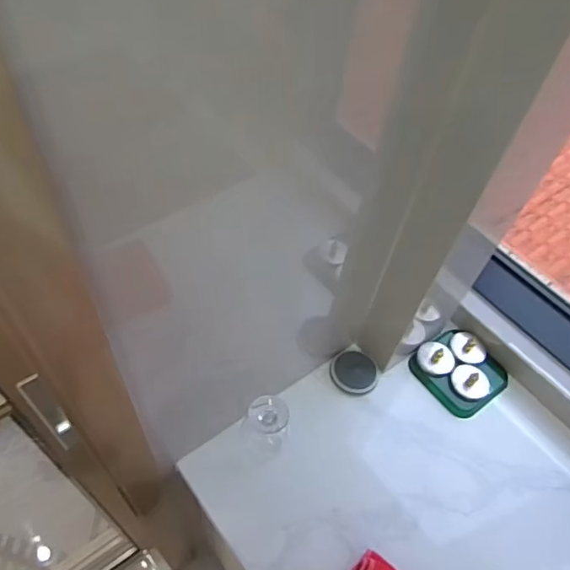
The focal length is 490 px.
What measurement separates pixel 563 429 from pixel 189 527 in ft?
3.189

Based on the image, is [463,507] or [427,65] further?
[463,507]

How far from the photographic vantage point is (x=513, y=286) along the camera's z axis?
971mm

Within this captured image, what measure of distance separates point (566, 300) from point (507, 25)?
640mm

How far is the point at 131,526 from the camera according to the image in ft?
4.211

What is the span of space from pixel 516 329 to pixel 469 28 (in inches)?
23.98

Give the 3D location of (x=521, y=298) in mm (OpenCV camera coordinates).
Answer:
(447, 28, 964)

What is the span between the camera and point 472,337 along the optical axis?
0.984m

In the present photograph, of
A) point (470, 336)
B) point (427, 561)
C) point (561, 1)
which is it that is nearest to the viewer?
point (561, 1)

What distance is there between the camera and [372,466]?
32.38 inches

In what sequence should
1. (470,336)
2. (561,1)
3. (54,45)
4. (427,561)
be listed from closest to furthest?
(561,1)
(54,45)
(427,561)
(470,336)

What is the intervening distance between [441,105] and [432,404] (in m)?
0.534

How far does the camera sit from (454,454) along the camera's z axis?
2.798 feet

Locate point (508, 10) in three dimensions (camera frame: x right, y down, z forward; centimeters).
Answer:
(20.0, -24.4, 47.7)

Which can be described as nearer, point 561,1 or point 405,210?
point 561,1

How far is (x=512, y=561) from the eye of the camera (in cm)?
76.7

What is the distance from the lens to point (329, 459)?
32.34 inches

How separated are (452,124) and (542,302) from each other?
1.736 ft

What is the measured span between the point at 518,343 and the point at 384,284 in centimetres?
33.9

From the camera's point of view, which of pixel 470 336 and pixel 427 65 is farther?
pixel 470 336

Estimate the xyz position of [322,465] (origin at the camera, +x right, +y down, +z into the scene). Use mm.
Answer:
(63, 306, 815)

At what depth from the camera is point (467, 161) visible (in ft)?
1.909

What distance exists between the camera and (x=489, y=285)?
38.33 inches
